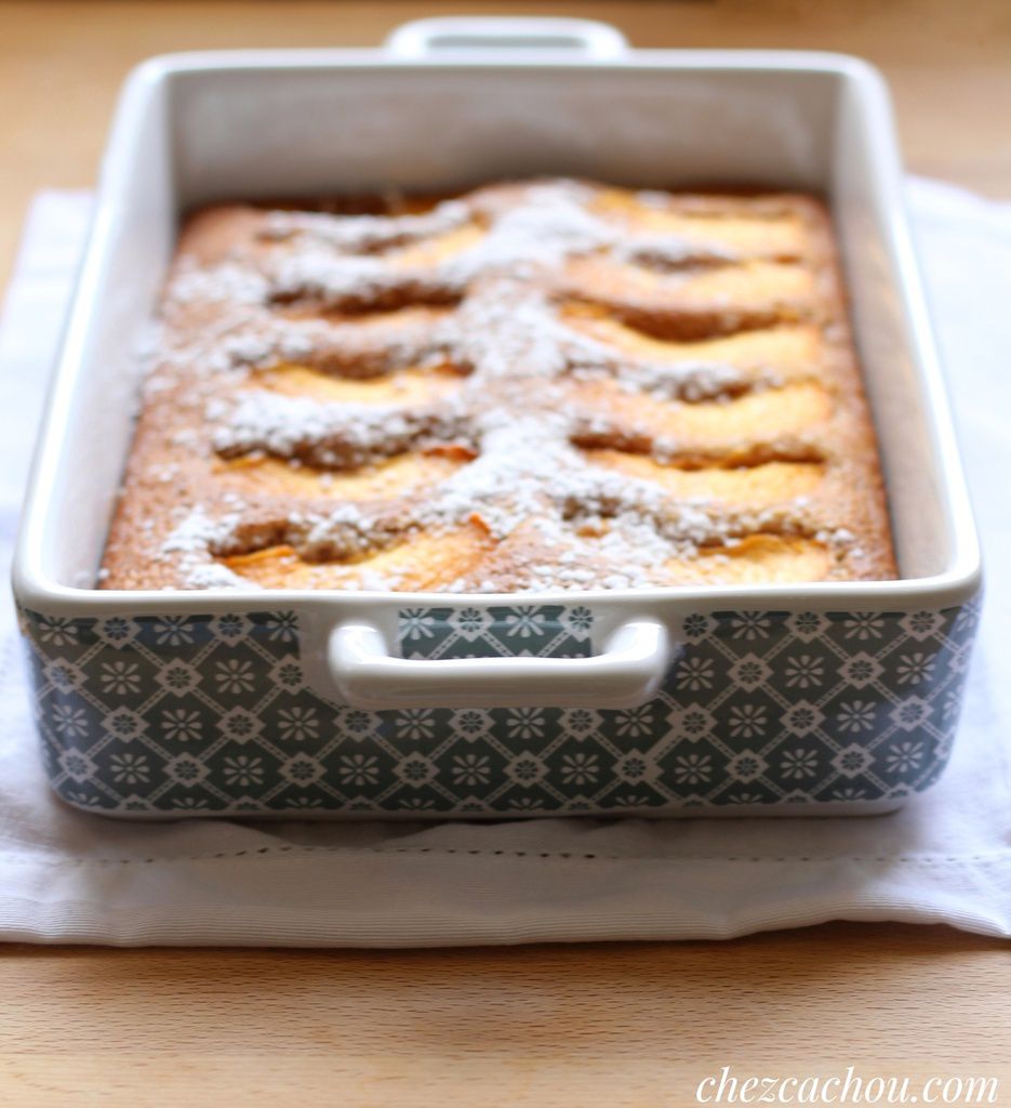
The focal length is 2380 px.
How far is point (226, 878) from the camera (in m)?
0.454
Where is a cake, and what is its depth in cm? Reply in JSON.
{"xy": [504, 396], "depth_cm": 51.6}
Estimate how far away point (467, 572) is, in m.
0.473
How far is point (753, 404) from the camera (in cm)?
52.6
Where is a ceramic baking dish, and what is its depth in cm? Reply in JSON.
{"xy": [493, 657], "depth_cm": 43.7}
